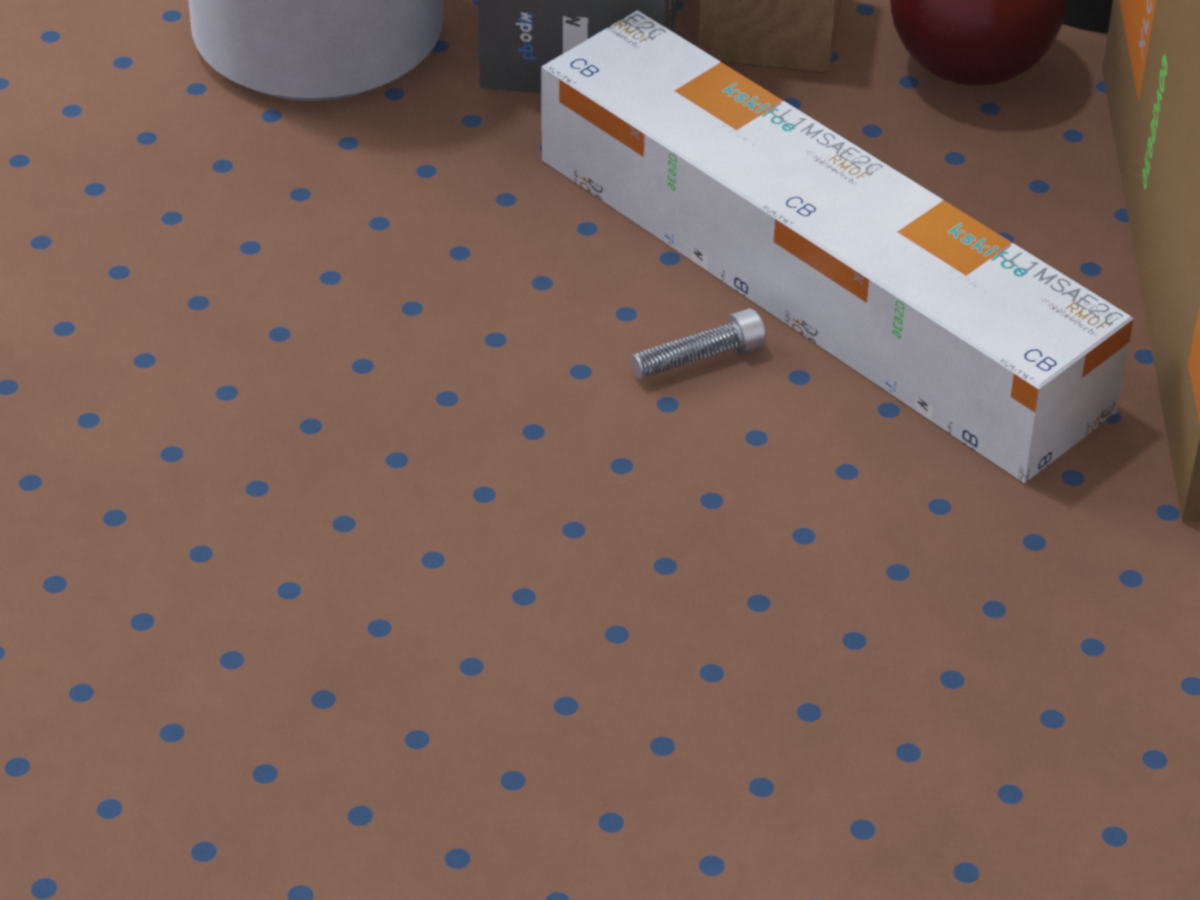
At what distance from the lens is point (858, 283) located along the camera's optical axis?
88.6 cm

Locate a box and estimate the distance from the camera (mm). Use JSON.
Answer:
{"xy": [836, 244], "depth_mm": 891}

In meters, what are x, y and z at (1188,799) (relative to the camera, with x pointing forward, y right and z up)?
(0.797, 0.152, -0.091)

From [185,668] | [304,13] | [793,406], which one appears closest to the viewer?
[185,668]

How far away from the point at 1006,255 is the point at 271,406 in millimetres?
218

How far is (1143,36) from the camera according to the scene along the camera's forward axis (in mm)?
936

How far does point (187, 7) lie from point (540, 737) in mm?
339

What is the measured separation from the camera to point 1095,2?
1020 mm

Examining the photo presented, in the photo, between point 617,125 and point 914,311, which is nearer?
point 914,311

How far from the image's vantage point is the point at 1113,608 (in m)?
0.844

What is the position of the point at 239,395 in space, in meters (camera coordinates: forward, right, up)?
(0.899, -0.105, 0.016)

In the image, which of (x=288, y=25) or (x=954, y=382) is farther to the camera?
(x=288, y=25)

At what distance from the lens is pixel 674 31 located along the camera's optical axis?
102.5 centimetres

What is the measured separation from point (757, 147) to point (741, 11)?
0.091m

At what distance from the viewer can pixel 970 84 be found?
3.257ft

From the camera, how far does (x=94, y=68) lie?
1008 mm

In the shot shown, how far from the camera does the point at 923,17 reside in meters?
0.975

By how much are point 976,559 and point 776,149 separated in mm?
146
